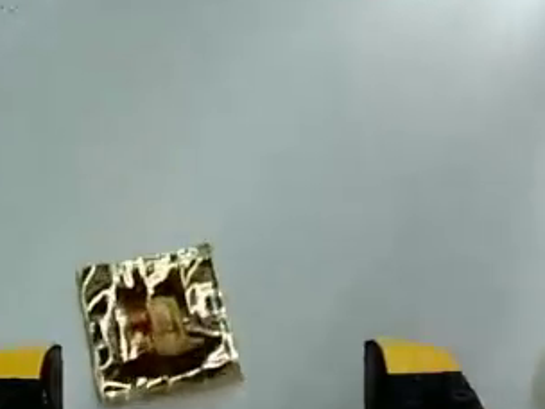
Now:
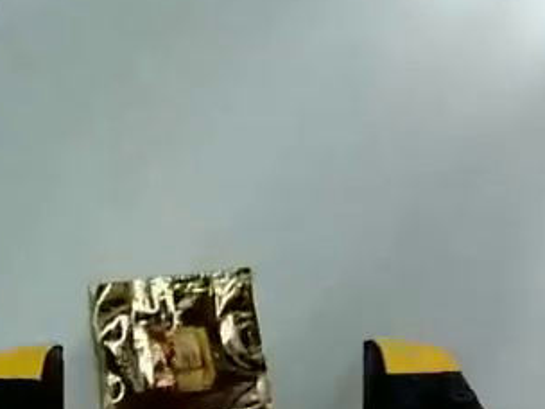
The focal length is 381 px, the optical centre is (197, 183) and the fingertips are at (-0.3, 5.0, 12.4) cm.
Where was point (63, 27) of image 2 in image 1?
[44, 57]
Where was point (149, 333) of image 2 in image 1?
[128, 305]
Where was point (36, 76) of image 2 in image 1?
[23, 102]
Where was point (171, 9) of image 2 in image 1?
[139, 30]
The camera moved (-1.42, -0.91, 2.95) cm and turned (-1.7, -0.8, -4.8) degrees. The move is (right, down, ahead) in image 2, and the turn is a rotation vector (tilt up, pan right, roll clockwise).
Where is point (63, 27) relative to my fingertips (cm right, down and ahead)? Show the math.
In image 1: (44, 57)
Lens distortion: too large to triangulate
Depth ≈ 19.4 cm
Right of the camera ≈ -7.6 cm
Down from the camera ≈ -8.9 cm
Offset = (right, down, depth) − fingertips = (-7.6, -8.9, 19.4) − (-0.3, 5.0, 12.4) = (-7.3, -13.9, 7.0) cm
Between the fingers? no
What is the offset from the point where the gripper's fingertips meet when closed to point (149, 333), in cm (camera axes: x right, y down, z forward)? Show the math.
In image 1: (128, 305)
Lens distortion: small
Without the rotation = (128, 305) rotated by (1.7, 0.8, 4.8) degrees = (125, 286)
Parallax in y = 286 − 333 = -47 px
Pixels from centre = 286 − 183 = 103 px
Depth = (focal length × move down − pixels from centre × move ahead) / parallax = (381 × (-0.91) − 103 × 2.95) / (-47) = (-346.71 − 303.85) / (-47) = -650.56 / (-47) = 13.8 cm
Right of the camera ≈ -1.9 cm
Down from the camera ≈ 5.8 cm
Offset = (right, down, depth) − fingertips = (-1.9, 5.8, 13.8) − (-0.3, 5.0, 12.4) = (-1.6, 0.8, 1.4) cm
Between the fingers? maybe
